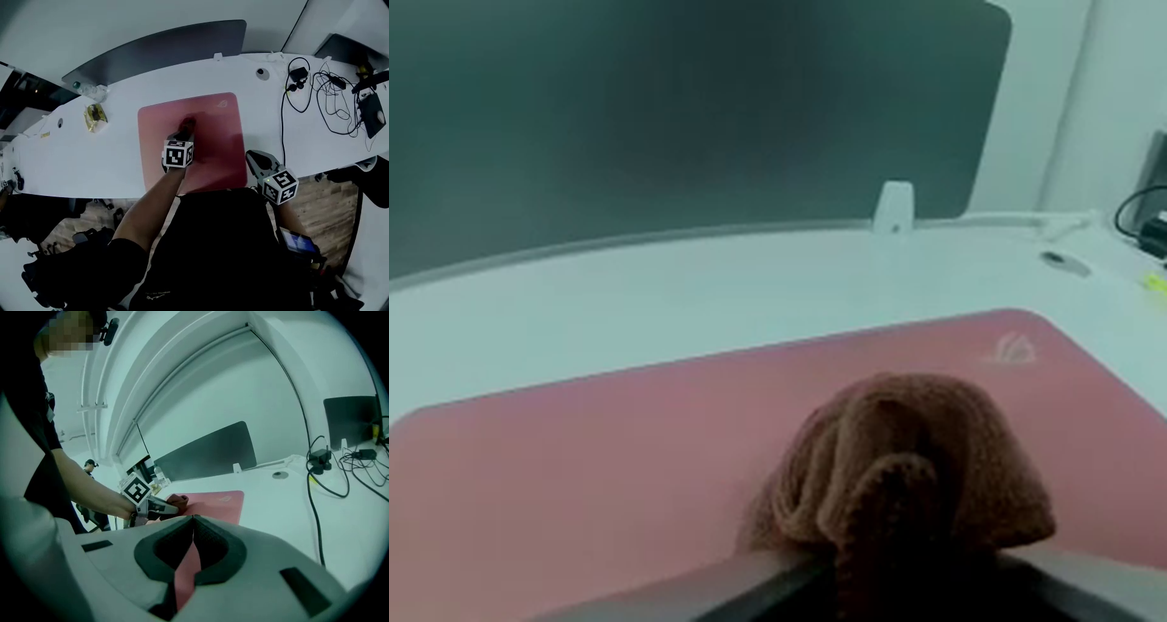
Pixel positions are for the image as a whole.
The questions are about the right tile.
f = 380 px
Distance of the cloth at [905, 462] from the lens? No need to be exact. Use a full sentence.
In this image, the depth of the cloth at [905, 462] is roughly 8 cm.
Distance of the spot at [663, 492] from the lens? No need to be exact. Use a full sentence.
In this image, the depth of the spot at [663, 492] is roughly 15 cm.
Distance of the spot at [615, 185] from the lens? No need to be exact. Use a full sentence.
In this image, the depth of the spot at [615, 185] is roughly 33 cm.
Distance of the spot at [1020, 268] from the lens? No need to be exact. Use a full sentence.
In this image, the depth of the spot at [1020, 268] is roughly 34 cm.
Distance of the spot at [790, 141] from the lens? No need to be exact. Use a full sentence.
In this image, the depth of the spot at [790, 141] is roughly 34 cm.
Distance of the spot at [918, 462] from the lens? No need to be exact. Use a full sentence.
In this image, the depth of the spot at [918, 462] is roughly 8 cm.
